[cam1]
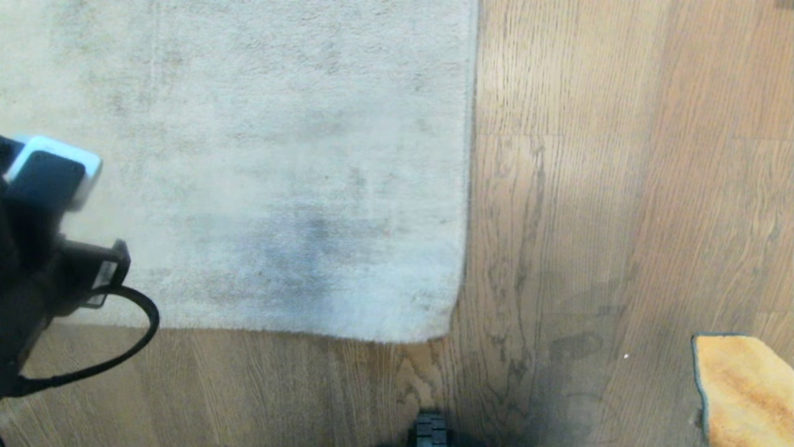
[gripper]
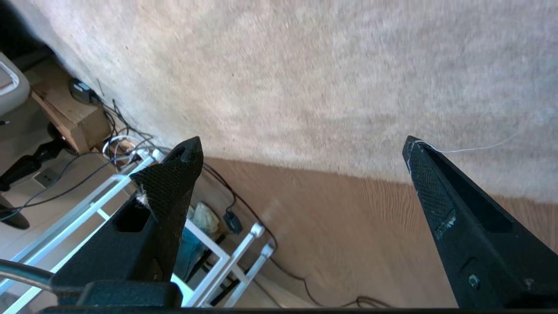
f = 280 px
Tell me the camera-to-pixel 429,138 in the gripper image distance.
31.9 cm, roughly.
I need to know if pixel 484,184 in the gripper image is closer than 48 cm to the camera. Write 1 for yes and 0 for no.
1
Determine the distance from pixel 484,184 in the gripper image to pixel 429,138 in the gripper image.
Around 8.4 cm.
